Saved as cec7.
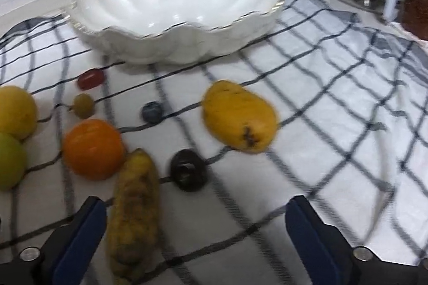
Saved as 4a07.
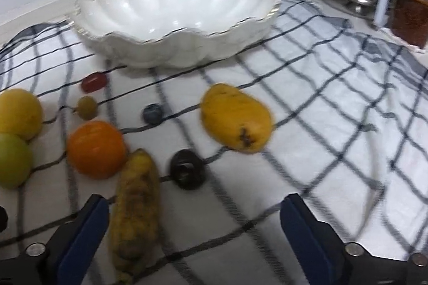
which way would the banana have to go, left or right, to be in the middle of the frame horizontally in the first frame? right
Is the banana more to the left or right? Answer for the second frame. left
